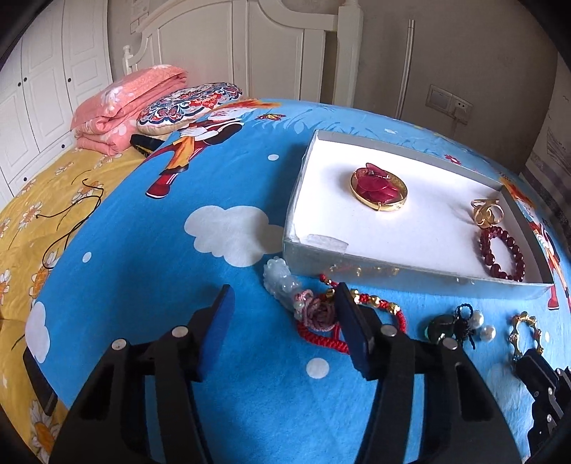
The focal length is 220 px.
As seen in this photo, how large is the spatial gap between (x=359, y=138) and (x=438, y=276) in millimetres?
179

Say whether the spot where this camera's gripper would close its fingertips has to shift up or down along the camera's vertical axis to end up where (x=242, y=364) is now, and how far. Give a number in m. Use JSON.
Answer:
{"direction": "down", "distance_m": 0.037}

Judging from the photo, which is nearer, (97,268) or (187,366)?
(187,366)

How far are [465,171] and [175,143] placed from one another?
0.412 metres

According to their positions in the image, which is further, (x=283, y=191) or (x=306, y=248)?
(x=283, y=191)

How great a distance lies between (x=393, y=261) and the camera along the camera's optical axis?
150mm

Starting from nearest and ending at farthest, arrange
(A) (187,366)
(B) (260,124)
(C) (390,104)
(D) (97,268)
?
(A) (187,366)
(D) (97,268)
(B) (260,124)
(C) (390,104)

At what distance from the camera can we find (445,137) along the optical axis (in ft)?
1.213

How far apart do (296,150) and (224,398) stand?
0.260 m

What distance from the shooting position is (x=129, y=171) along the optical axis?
0.577 m

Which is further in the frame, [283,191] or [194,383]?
[283,191]

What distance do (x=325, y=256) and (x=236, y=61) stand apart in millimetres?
984

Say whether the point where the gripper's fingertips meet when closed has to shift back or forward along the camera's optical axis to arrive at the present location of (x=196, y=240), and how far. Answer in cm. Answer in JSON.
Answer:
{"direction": "forward", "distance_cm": 3.2}

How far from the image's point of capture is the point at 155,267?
14.5 centimetres

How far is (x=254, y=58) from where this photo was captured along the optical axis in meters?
0.676

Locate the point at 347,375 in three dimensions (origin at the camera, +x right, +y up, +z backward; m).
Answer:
(0.034, -0.078, -0.101)

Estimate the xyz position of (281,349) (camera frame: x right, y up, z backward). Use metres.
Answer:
(-0.002, -0.064, -0.112)

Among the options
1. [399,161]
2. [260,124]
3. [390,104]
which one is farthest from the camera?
[390,104]

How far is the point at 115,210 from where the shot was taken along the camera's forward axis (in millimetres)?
189

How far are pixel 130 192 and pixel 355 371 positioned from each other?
0.277 meters

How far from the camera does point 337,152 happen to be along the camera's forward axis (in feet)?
0.764

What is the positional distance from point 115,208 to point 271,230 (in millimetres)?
180

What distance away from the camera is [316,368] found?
0.104m

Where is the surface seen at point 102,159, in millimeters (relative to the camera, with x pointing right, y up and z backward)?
(-789, 326, -667)

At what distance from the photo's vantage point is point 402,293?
0.134m

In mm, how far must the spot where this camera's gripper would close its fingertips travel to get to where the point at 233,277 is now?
37

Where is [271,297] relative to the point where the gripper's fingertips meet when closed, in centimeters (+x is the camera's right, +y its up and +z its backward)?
(-0.8, -0.4, -0.3)
